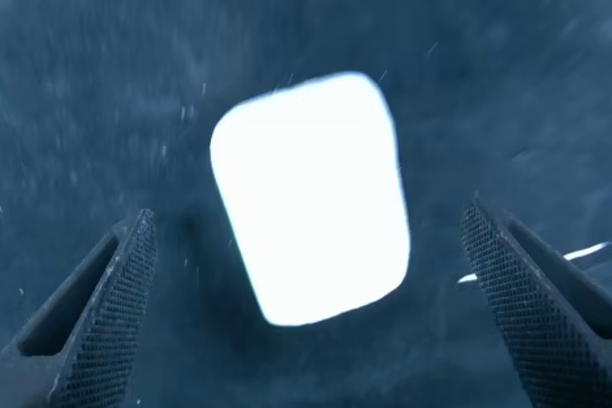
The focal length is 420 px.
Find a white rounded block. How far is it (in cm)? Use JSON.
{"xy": [304, 157], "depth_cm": 13.7}
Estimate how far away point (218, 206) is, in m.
0.161
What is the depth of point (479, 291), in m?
0.197
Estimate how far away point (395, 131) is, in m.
0.158
